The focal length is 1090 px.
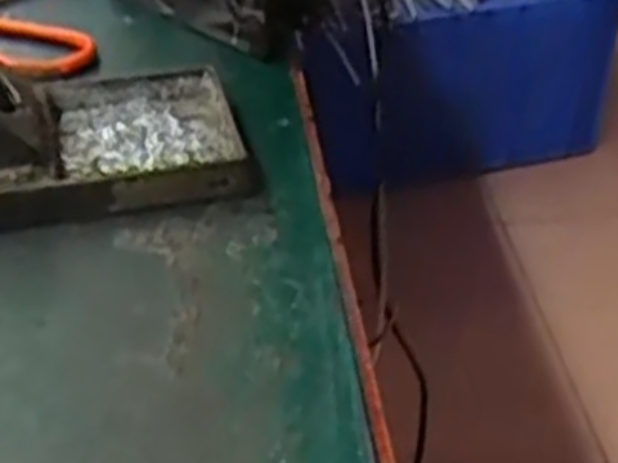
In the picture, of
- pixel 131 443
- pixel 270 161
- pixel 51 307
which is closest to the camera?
pixel 131 443

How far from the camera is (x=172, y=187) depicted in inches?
16.30

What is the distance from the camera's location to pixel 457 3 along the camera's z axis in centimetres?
155.3

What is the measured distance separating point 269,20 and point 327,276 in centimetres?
16.9

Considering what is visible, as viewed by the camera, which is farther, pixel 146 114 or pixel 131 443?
pixel 146 114

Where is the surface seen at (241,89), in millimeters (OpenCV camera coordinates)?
(-30, -62, 480)

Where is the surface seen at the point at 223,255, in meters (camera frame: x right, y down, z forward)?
(-0.031, 0.009, 0.393)

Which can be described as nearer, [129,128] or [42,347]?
[42,347]

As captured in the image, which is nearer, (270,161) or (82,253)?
(82,253)

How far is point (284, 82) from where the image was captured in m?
0.498

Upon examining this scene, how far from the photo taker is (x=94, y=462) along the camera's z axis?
314mm

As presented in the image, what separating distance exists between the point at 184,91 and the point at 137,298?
0.418 feet

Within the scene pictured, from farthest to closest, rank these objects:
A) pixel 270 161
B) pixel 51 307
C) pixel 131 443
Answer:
1. pixel 270 161
2. pixel 51 307
3. pixel 131 443

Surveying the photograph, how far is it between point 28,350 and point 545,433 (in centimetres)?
108.8

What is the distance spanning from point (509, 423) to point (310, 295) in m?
1.029

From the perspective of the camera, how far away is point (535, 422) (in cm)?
136.4

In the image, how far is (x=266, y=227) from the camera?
40.8 cm

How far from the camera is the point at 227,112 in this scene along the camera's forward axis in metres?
0.447

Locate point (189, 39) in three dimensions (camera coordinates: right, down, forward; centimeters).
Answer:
(-5.9, -9.5, 53.8)

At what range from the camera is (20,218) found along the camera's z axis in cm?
40.5

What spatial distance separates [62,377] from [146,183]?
0.095 meters

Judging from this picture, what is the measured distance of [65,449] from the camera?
0.316m

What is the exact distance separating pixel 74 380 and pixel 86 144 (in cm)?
13.3
